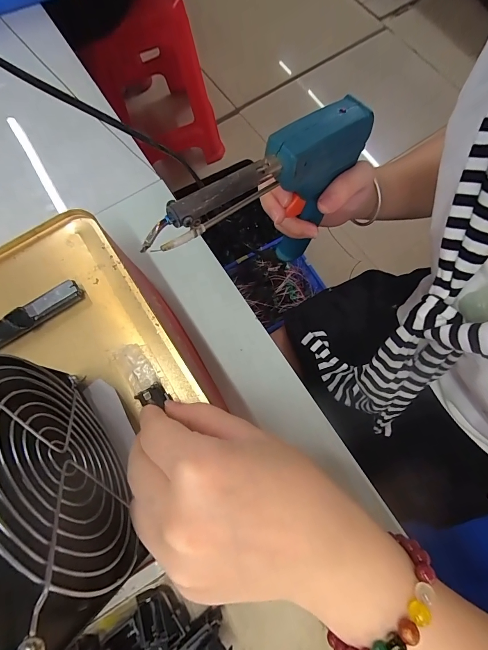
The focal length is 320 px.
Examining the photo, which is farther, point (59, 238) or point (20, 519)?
point (59, 238)

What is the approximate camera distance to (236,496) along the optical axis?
0.427 ft

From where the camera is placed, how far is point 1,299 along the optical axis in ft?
0.81

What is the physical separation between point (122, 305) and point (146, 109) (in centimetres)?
147.8

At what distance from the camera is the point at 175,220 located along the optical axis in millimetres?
184

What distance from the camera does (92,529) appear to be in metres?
0.14

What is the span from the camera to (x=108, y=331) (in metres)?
0.23

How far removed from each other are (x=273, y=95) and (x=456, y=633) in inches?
64.85

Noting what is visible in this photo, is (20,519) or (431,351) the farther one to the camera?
(431,351)

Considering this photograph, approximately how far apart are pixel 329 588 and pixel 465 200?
0.25 metres

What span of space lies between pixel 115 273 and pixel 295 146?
0.501 feet

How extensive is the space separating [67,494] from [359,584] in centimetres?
13.1

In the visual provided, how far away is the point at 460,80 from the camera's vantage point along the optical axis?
1655mm

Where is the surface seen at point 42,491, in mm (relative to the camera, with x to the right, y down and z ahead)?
(-79, 66, 127)

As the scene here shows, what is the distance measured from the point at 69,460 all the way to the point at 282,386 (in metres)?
0.17

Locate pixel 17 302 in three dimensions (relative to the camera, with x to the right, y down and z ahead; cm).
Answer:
(-17.4, -1.7, 24.9)

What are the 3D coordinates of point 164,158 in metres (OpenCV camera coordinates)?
(-0.287, -0.602, 1.172)

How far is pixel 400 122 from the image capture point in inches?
73.01

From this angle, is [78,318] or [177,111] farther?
[177,111]

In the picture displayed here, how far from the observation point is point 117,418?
209 millimetres

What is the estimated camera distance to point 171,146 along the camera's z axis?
3.601 feet

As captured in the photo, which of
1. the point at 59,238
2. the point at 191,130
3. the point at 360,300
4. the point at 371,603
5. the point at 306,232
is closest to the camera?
the point at 371,603

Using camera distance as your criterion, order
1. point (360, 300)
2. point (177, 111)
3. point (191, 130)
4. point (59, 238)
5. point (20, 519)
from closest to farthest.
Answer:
point (20, 519), point (59, 238), point (360, 300), point (191, 130), point (177, 111)
